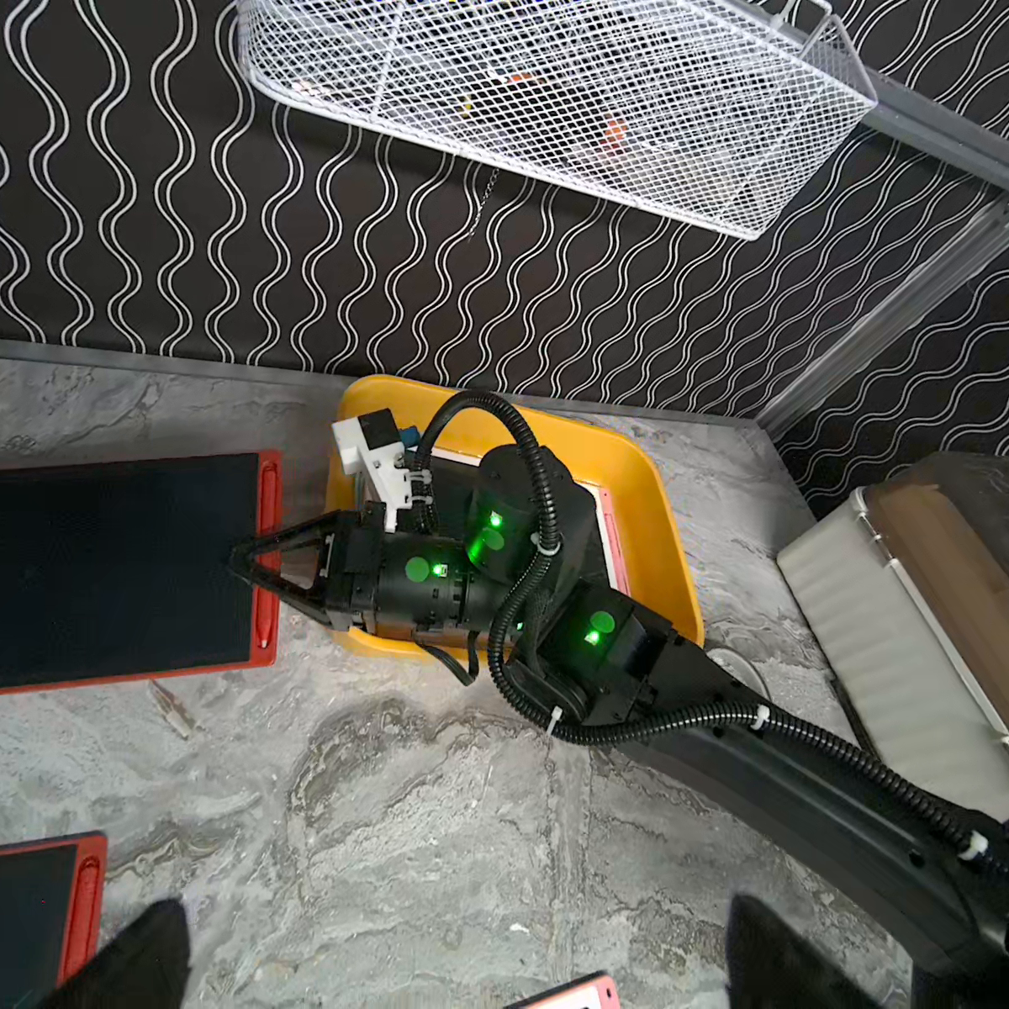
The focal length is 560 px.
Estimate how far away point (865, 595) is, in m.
0.61
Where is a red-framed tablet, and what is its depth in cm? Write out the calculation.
Location: (80, 586)
Opposite edges: (77, 466), (92, 683)
Apparent size = √((92 - 77)² + (683 - 466)²) = 218 px
Physical size ≈ 15.0 cm
Depth = focal length × physical size / apparent size = 560 × 15.0 / 218 = 38.5 cm
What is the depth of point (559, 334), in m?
0.68
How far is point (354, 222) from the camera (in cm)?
51.9
